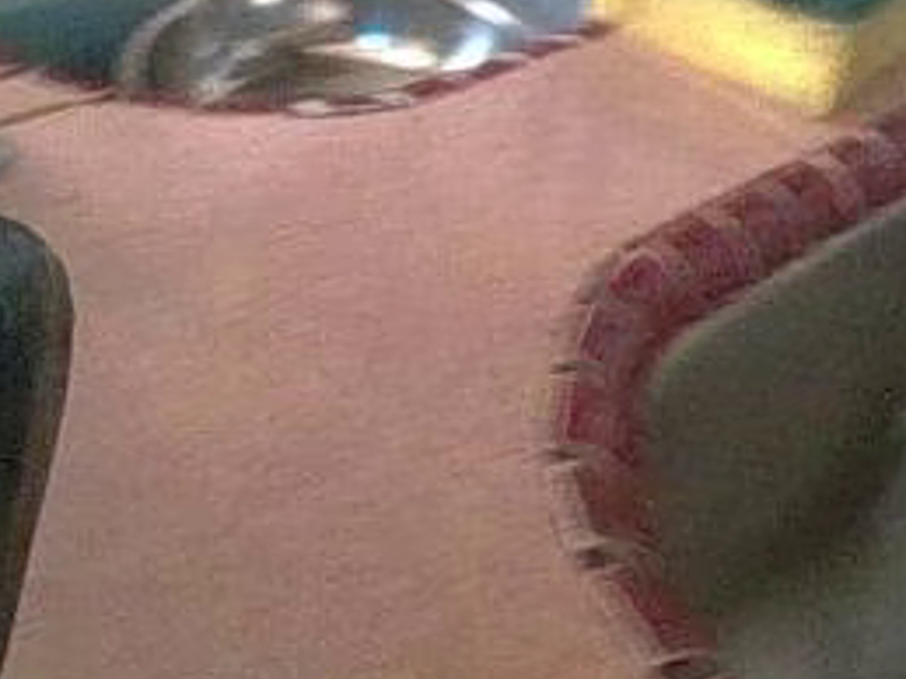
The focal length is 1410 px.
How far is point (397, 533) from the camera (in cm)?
20.1
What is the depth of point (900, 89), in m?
0.34
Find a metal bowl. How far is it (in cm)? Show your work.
Position in the image: (302, 36)
Edge pixels: (126, 44), (524, 28)
Apparent size = √((524 − 126)² + (44 − 28)²) = 398 px
Physical size ≈ 13.5 cm
Depth = focal length × physical size ÷ apparent size = 1410 × 13.5 ÷ 398 = 47.8 cm
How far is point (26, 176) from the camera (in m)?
0.27
